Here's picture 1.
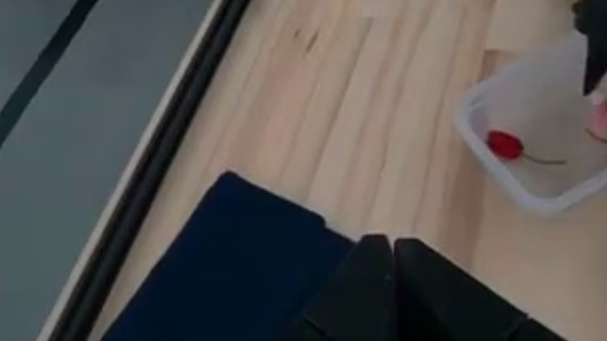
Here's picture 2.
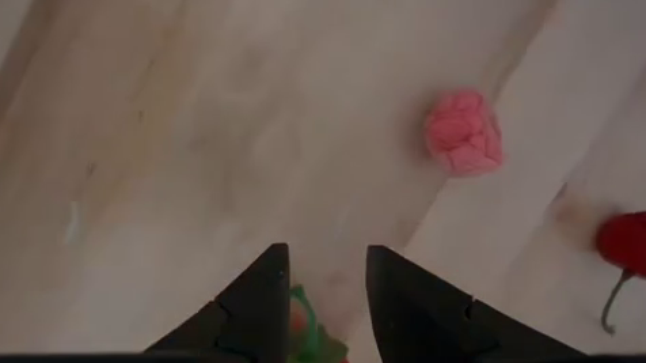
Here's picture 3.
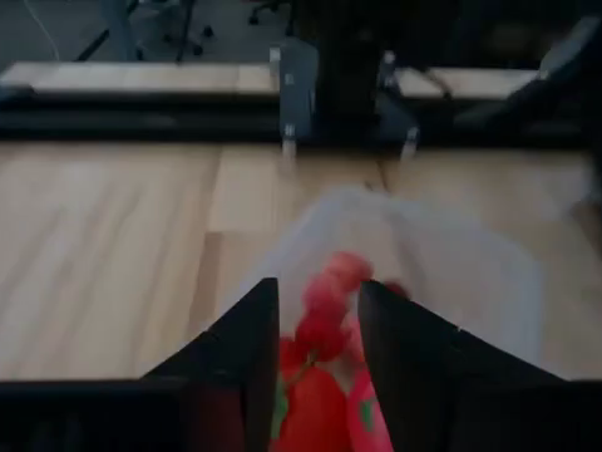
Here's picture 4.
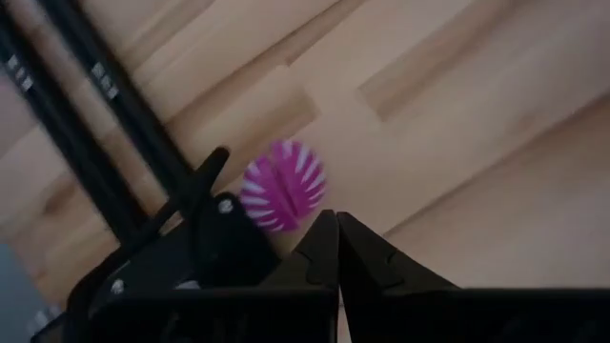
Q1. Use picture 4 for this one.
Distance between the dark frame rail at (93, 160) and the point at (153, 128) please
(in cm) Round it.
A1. As the crow flies, the dark frame rail at (93, 160) to the point at (153, 128) is 6cm.

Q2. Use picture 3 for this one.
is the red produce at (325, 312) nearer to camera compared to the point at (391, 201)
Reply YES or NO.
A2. YES.

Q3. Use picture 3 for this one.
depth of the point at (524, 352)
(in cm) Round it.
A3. From the lens, the point at (524, 352) is about 24cm away.

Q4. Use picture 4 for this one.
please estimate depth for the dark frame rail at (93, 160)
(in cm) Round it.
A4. The picture puts the dark frame rail at (93, 160) at a depth of 24cm.

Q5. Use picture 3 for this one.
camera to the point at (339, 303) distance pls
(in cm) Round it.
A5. Seen from the camera, the point at (339, 303) lies at a depth of 22cm.

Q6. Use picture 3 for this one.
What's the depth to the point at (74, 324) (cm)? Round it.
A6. Relative to the camera, the point at (74, 324) sits at a depth of 23cm.

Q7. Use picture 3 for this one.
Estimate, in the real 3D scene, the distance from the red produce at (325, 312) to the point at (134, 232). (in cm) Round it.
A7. The distance separating the red produce at (325, 312) and the point at (134, 232) is roughly 16cm.

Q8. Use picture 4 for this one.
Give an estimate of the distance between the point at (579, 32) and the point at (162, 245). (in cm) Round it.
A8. The Euclidean distance from the point at (579, 32) to the point at (162, 245) measures 31cm.

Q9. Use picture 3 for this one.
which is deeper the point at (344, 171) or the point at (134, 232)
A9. From the camera's viewpoint, the farther of the point at (344, 171) and the point at (134, 232) is the point at (344, 171).

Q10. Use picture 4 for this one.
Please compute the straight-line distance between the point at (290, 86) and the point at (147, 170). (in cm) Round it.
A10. The segment joining the point at (290, 86) and the point at (147, 170) has a length of 13cm.

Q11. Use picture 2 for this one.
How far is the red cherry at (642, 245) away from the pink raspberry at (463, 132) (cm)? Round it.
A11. Between the red cherry at (642, 245) and the pink raspberry at (463, 132), the distance is 9cm.

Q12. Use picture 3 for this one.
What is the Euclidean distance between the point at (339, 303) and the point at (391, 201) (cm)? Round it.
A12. Measured point to point, the point at (339, 303) and the point at (391, 201) are 14cm apart.

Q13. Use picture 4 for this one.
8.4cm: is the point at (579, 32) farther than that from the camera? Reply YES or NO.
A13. YES.

